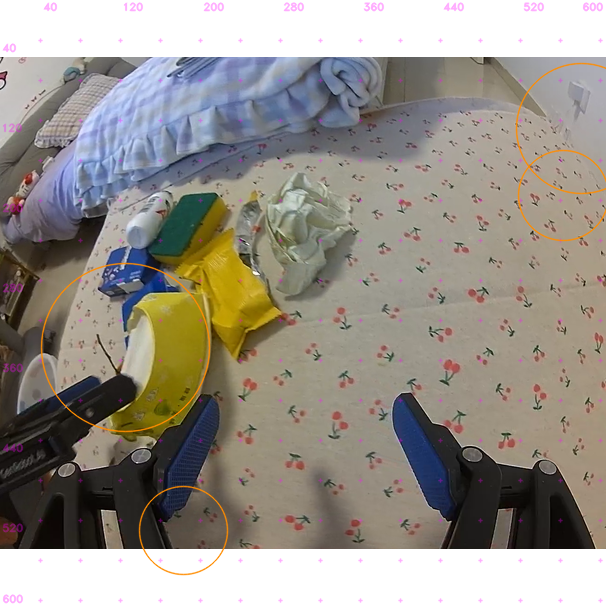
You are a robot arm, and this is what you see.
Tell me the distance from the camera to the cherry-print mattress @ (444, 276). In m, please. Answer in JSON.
{"value_m": 0.205}

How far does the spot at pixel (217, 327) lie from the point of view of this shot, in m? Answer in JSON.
{"value_m": 0.229}

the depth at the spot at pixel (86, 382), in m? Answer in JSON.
{"value_m": 0.187}

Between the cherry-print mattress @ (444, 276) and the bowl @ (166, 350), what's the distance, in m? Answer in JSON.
{"value_m": 0.212}

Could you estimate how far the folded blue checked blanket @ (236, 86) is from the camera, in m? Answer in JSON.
{"value_m": 0.265}

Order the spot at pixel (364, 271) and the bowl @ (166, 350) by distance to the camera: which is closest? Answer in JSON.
{"value": "bowl @ (166, 350)"}

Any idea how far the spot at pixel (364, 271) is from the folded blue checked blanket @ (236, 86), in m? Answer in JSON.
{"value_m": 0.272}

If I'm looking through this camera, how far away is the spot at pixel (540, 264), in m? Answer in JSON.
{"value_m": 0.182}

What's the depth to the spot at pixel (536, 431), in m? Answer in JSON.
{"value_m": 0.134}

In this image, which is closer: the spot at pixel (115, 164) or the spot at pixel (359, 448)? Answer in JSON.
{"value": "spot at pixel (359, 448)"}

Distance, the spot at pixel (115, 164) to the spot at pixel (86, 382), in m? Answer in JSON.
{"value_m": 0.413}

